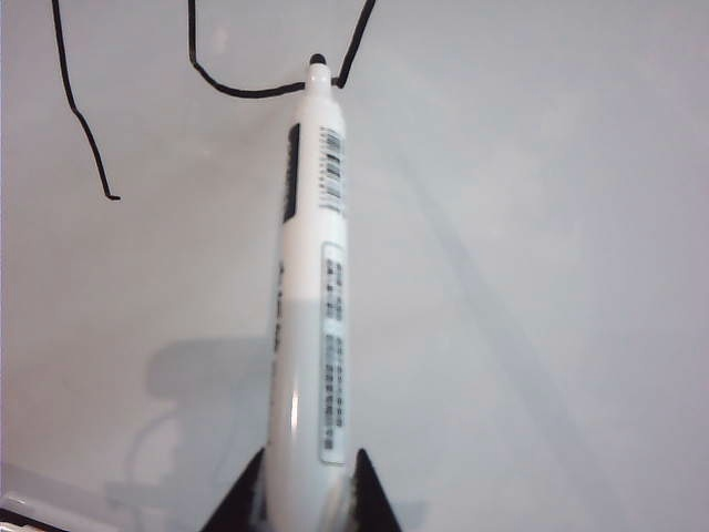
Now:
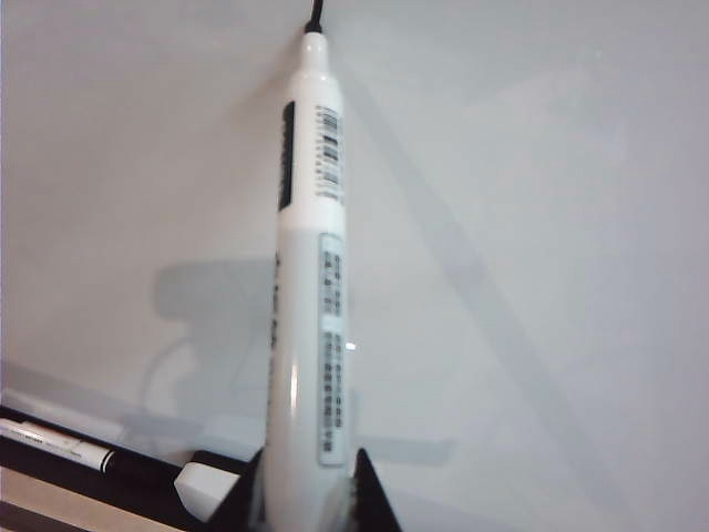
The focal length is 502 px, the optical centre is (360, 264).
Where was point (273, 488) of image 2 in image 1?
on the gripper
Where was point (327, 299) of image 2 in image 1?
moved
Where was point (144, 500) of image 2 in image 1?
out of view
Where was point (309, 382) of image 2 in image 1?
moved
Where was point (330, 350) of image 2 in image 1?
moved
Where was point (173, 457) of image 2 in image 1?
out of view
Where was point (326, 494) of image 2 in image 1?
moved
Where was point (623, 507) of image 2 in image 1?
out of view
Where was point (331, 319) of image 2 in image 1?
moved
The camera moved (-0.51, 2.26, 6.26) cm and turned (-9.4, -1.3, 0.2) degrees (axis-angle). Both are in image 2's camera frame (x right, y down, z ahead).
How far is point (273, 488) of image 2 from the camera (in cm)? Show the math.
Same point in image 1: it moves with the camera, so can't triangulate
Depth: about 8.4 cm
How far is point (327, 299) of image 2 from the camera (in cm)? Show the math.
Same point in image 1: it moved, so can't triangulate
Depth: about 10.4 cm
